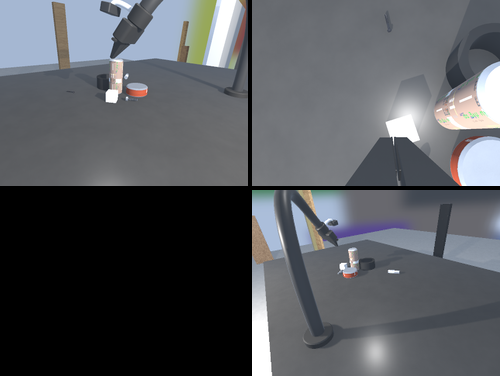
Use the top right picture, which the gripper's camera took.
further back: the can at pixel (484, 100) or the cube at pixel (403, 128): The cube.
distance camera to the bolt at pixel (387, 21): 29.5 cm.
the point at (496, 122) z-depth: 13.1 cm.
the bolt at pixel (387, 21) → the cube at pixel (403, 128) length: 18.1 cm.
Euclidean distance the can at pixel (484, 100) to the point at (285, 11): 34.1 cm.
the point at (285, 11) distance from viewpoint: 31.6 cm.
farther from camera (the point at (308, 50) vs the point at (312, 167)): The point at (308, 50).
